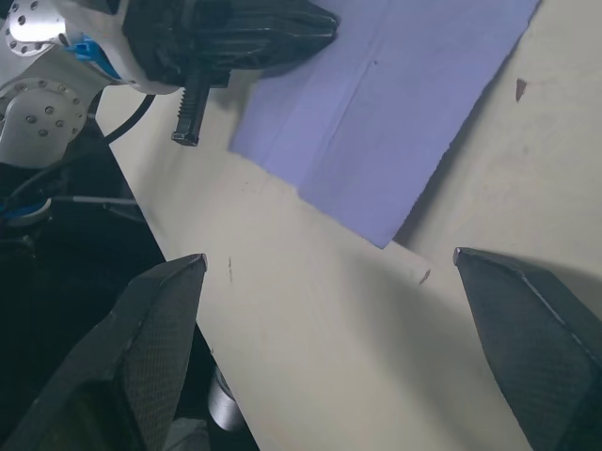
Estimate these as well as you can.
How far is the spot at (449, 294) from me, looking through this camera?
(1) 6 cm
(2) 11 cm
(2)

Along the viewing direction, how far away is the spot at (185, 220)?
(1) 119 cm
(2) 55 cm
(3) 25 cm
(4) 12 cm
(3)

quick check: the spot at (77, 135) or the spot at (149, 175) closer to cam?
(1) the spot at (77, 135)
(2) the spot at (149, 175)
(1)

